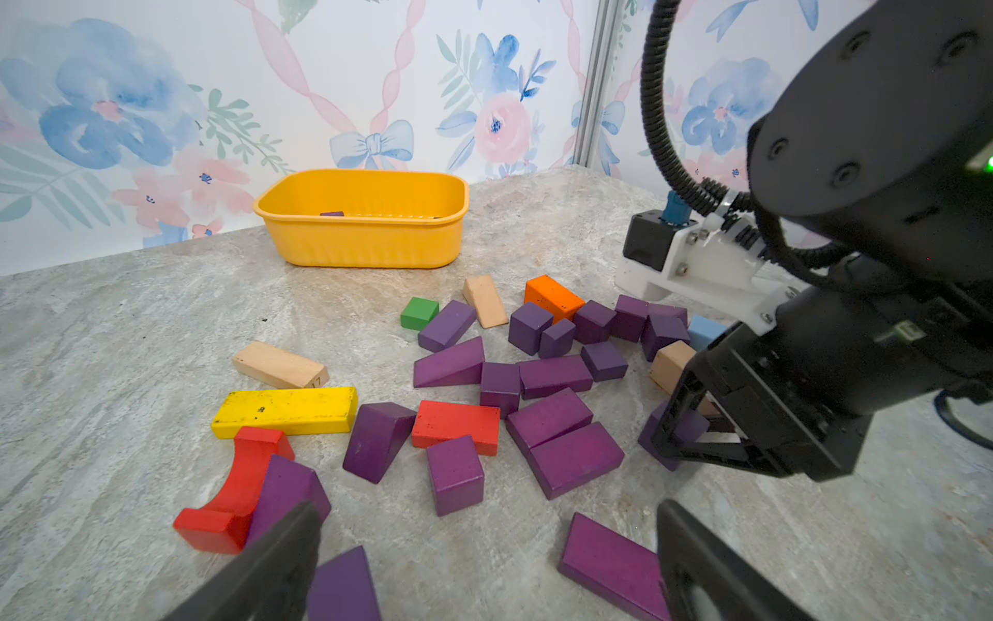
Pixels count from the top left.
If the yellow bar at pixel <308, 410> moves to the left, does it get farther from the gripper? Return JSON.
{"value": true}

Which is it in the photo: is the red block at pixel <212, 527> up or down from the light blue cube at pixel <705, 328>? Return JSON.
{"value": "down"}

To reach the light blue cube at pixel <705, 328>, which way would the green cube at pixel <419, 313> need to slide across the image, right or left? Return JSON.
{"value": "right"}

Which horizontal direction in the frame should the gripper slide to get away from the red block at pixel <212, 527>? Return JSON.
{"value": "right"}

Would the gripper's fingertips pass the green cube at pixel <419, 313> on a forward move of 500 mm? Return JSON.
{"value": true}

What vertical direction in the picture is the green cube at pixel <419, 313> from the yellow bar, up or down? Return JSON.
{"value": "up"}

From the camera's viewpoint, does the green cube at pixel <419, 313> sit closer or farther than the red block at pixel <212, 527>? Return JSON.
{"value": "farther"}

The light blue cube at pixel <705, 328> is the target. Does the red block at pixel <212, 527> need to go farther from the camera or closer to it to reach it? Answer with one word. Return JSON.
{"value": "farther"}

